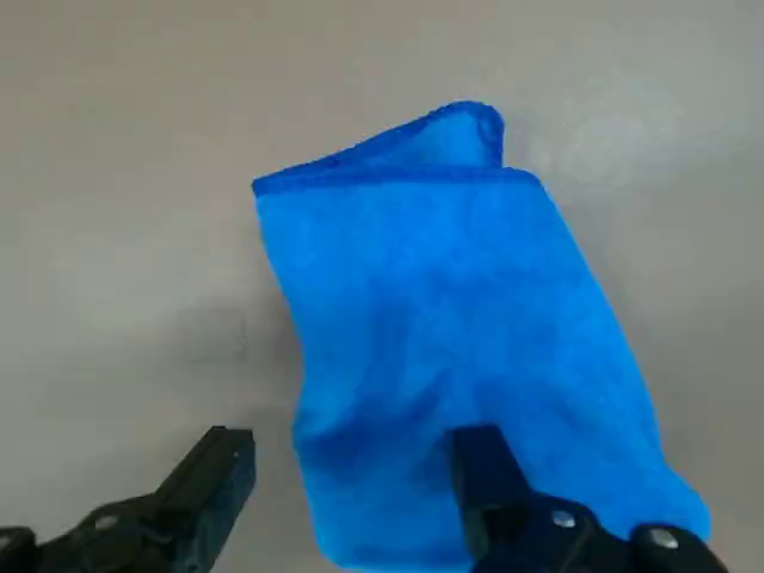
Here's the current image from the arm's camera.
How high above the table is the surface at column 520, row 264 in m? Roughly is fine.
Its height is 0.03 meters.

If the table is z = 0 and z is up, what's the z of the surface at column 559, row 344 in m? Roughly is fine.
Its height is 0.03 meters.

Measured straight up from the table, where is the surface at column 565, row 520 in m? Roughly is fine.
It's 0.10 meters up.

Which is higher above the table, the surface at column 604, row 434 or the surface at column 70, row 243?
It's the surface at column 604, row 434.

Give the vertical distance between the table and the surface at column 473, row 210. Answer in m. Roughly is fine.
It's 0.04 meters up.

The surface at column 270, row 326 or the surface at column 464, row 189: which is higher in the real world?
It's the surface at column 464, row 189.

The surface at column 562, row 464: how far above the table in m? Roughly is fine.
It's 0.04 meters up.

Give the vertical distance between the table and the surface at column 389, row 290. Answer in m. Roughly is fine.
Its height is 0.04 meters.

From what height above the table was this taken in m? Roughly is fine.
It's 0.19 meters up.

